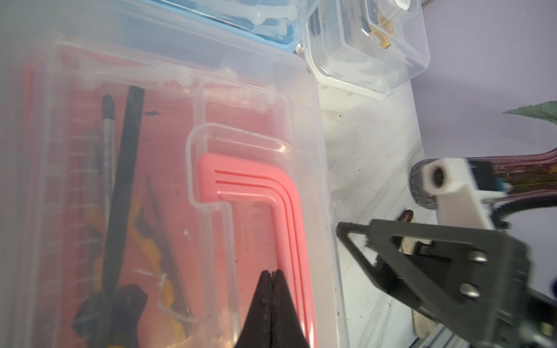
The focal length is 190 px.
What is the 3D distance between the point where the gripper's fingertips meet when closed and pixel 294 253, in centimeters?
1.7

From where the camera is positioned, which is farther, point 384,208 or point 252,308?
point 384,208

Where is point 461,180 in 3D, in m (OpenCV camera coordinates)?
(0.149, 0.007, 0.155)

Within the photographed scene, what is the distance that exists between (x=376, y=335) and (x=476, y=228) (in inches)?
10.62

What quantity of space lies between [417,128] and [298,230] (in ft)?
1.803

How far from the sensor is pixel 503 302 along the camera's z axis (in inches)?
4.72

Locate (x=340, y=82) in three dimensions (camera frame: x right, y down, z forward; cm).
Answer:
(8.7, -11.0, 25.7)

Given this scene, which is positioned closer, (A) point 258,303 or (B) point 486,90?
(A) point 258,303

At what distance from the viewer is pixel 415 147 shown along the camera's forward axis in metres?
0.482

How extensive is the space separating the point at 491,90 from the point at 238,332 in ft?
2.230

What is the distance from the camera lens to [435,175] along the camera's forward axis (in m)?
0.163

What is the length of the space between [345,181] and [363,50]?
0.177 metres

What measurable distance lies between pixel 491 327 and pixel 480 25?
640 mm

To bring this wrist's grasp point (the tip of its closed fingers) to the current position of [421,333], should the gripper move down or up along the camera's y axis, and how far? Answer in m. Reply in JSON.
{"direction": "down", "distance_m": 0.234}

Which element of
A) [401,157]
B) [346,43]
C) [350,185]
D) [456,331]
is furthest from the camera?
[401,157]

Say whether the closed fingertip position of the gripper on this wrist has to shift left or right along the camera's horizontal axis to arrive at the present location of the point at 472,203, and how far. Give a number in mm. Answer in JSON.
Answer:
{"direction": "right", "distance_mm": 154}

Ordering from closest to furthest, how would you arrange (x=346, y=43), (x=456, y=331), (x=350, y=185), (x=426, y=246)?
(x=456, y=331)
(x=426, y=246)
(x=346, y=43)
(x=350, y=185)

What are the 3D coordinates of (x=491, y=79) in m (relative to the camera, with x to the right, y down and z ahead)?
(0.502, -0.201, 0.451)

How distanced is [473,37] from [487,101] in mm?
150

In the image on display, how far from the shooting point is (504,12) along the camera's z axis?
43.1 cm

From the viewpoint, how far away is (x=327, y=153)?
310 mm

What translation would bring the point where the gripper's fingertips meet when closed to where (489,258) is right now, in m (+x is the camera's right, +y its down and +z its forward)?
(0.142, 0.003, 0.034)

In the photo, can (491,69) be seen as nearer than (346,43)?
No

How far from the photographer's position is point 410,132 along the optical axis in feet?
1.566

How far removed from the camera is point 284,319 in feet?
0.213

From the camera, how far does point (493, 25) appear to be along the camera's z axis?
1.454 ft

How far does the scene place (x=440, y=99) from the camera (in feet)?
1.699
